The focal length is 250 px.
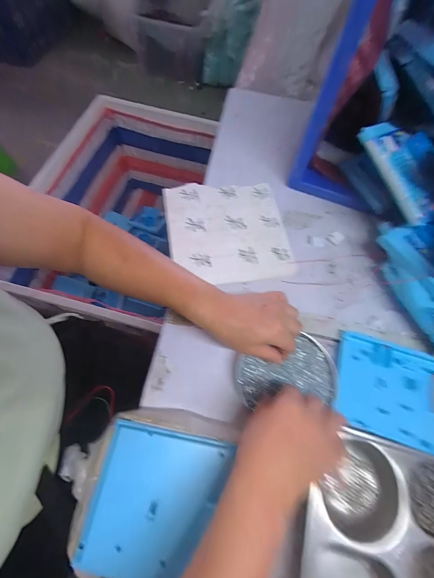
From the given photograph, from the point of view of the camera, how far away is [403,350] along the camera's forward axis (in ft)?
1.25

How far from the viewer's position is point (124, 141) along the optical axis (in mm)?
1117

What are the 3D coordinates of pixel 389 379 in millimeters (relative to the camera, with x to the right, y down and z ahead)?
(247, 130, 366)

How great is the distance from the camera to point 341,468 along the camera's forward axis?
32.9cm

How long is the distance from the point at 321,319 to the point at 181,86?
1891 millimetres

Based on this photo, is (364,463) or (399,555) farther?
(364,463)

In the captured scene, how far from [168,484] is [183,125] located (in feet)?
3.60

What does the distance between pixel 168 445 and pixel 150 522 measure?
0.07m

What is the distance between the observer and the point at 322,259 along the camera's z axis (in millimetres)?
451

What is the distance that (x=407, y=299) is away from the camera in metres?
0.38

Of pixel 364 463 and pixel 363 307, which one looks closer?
pixel 364 463

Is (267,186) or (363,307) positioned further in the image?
(267,186)

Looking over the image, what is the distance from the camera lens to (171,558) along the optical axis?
0.795 feet

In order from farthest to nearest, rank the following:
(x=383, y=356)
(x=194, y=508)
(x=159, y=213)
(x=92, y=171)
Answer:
(x=92, y=171) → (x=159, y=213) → (x=383, y=356) → (x=194, y=508)

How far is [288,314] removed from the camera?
0.33 metres

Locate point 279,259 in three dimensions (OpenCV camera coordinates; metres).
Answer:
(0.110, -0.052, 0.448)

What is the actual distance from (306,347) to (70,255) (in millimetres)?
339

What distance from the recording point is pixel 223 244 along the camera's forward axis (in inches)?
17.75

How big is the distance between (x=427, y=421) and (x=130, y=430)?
38.2 centimetres

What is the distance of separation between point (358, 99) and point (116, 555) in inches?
28.37

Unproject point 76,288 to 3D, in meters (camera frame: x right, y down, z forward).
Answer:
(-0.526, -0.001, 0.955)

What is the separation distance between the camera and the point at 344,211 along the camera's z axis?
49.6 centimetres

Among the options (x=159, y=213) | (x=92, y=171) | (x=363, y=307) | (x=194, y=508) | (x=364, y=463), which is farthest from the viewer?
(x=92, y=171)
